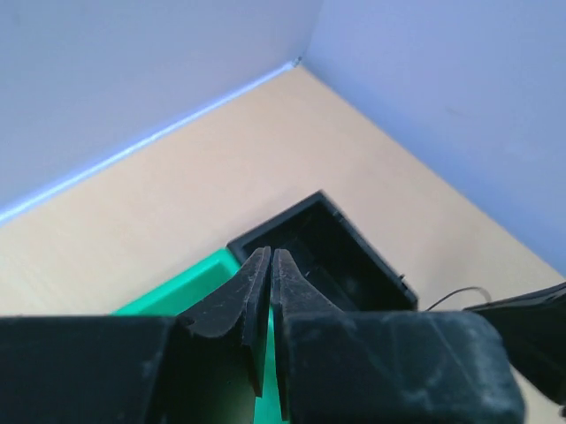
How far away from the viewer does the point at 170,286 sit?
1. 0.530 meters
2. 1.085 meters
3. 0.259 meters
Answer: 3.
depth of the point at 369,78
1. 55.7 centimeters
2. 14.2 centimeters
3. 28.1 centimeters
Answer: 1.
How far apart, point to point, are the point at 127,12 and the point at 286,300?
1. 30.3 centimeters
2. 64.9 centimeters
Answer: 1.
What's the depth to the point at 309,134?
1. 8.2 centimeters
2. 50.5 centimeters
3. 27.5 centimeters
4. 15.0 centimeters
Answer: 2.
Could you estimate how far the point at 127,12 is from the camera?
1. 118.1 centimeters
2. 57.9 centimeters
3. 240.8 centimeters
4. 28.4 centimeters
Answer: 4.
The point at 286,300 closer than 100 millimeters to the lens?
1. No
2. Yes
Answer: 2.
